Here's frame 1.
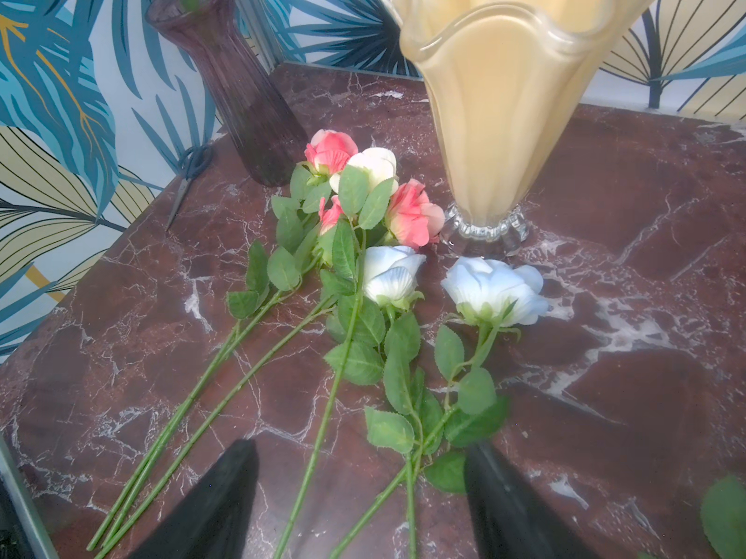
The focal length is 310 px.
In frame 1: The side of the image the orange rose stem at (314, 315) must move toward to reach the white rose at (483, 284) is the right.
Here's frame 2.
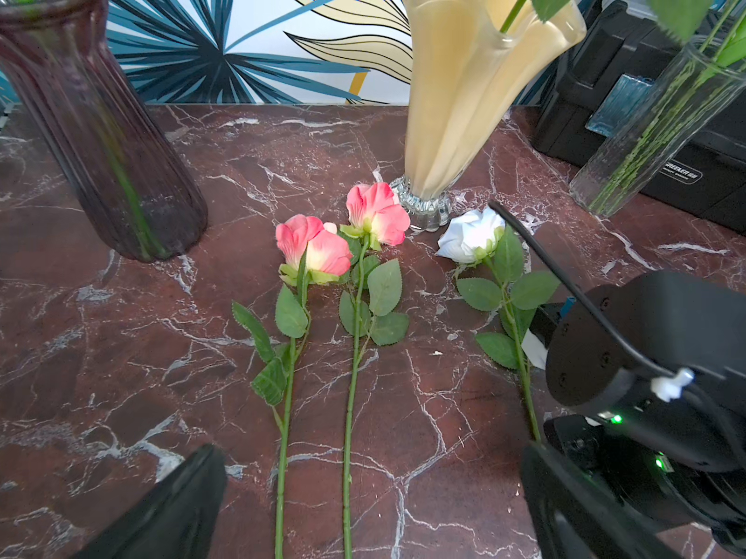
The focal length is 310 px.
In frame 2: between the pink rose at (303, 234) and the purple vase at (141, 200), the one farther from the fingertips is the purple vase.
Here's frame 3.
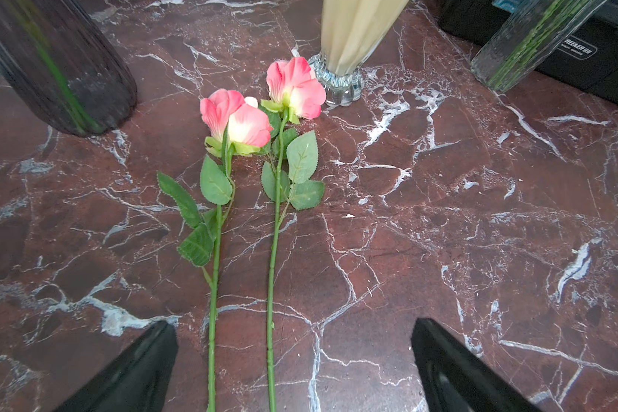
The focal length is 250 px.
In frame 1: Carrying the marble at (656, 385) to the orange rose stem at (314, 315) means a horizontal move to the left in the frame.
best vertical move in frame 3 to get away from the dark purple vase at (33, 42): down
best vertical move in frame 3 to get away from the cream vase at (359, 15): down
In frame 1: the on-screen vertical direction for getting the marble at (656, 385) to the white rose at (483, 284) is up
